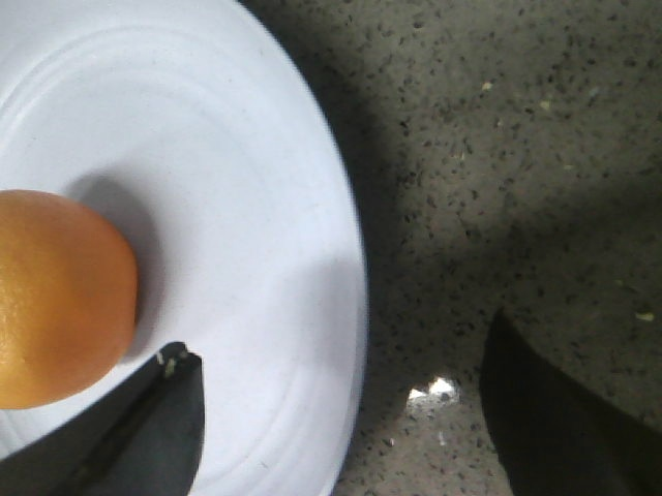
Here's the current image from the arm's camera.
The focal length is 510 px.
Q: fingertips to the orange, full move in tool frame pls
[metres] No need to be exact. Format: JSON Count right and down and forward as positive.
A: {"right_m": -0.08, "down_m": -0.01, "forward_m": 0.04}
